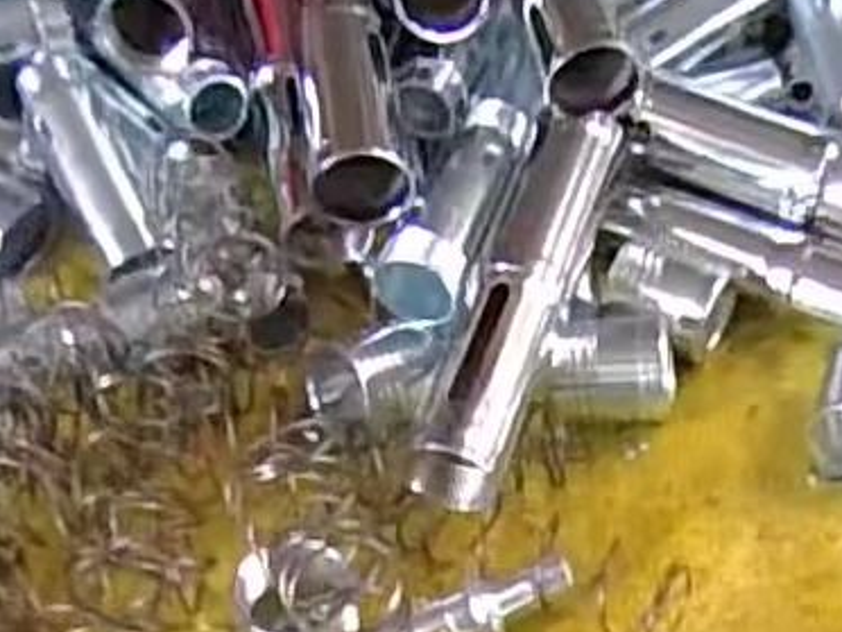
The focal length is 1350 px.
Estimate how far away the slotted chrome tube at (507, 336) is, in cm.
36.7
